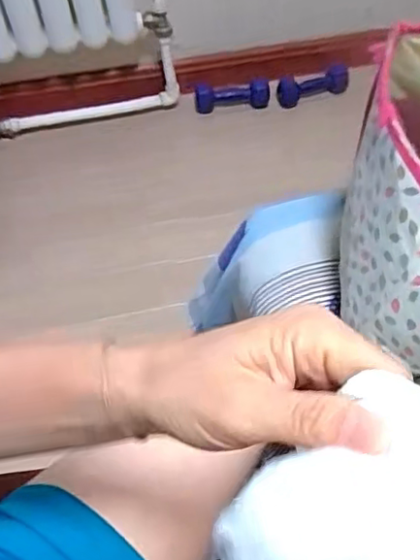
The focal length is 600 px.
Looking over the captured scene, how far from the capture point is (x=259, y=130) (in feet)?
5.825

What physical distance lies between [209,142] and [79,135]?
36.0cm

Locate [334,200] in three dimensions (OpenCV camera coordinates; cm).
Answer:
(15.8, -9.3, 76.2)

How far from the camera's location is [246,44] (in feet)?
6.067

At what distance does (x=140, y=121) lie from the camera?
5.868 ft

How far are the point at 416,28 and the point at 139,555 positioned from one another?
54.8cm

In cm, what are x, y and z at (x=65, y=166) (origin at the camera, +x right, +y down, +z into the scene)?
(-38.1, -28.6, 169.5)

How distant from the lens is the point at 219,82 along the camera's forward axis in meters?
1.909

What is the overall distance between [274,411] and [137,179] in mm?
1518

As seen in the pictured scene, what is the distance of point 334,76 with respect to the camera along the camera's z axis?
1.851 metres

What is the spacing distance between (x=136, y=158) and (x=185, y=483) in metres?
1.277

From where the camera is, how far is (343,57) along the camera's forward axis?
6.140 feet

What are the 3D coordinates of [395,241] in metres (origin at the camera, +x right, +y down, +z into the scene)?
(0.159, -0.029, 0.509)

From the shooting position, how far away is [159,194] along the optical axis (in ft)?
5.396

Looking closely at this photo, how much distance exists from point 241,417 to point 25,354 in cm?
12.6

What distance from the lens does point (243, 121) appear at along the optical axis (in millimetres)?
1801

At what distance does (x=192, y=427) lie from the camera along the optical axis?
20.7 cm
